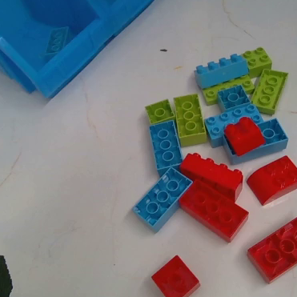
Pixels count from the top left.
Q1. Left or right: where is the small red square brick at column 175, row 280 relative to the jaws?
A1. right

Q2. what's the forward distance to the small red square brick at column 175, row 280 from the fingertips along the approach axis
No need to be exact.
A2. 5 inches

